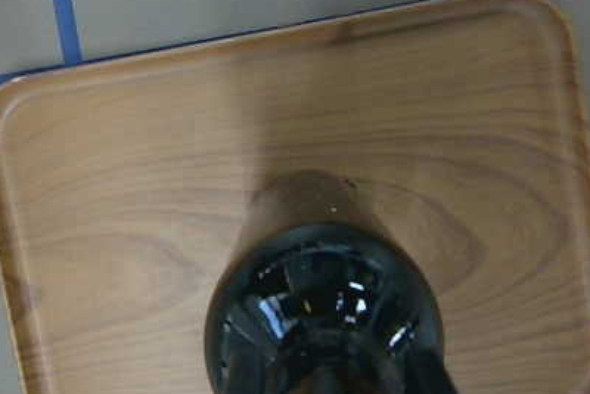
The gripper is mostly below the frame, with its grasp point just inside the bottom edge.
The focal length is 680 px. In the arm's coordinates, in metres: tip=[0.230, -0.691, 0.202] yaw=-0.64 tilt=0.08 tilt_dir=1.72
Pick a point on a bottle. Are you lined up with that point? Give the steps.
Bottle: pixel (322, 306)
Spot straight below the gripper: (327, 235)
Offset right in the picture ≈ -0.003 m
Offset up in the picture ≈ 0.015 m, ignoring height (the point only appears below the landing spot because of the viewpoint)
Picture right, in the arm's axes = (cos(yaw), sin(yaw)) = (cos(-0.64), sin(-0.64)) = (0.802, -0.597)
Picture up, in the arm's axes = (-sin(yaw), cos(yaw)) = (0.597, 0.802)
Move = offset right × picture right + offset up × picture up = -0.003 × (0.802, -0.597) + 0.015 × (0.597, 0.802) = (0.007, 0.014) m
Target = tip + move = (0.230, -0.691) + (0.007, 0.014) = (0.237, -0.677) m
Distance to move = √(0.007² + 0.014²) = 0.016 m
Lined up (within 0.02 m)? 0.016 < 0.02, so yes
